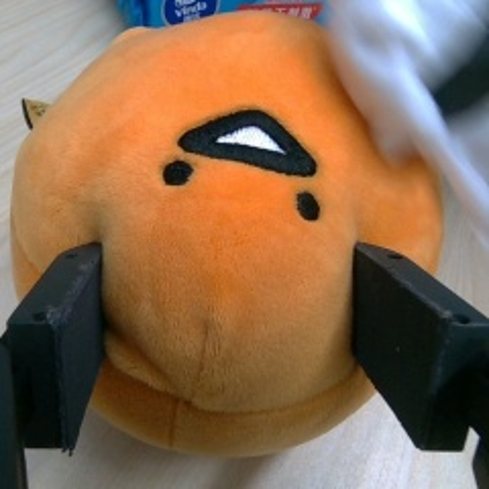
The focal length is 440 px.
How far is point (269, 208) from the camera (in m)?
0.080
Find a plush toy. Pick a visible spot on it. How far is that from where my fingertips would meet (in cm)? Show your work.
Where the fingertips would meet: at (225, 274), depth: about 11.4 cm
Plush toy: at (225, 253), depth: about 7.6 cm
Ahead = object depth - fingertip depth = 7.6 - 11.4 = -3.8 cm
Right of the fingertips: about -0.3 cm
Down from the fingertips: about -0.6 cm
Distance = sqrt(ahead^2 + right^2 + down^2) = sqrt((-3.8)^2 + (-0.3)^2 + (-0.6)^2) = 3.9 cm
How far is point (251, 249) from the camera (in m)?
0.077
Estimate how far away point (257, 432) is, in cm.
8.4
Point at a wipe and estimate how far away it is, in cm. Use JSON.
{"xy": [406, 92], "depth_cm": 9.0}
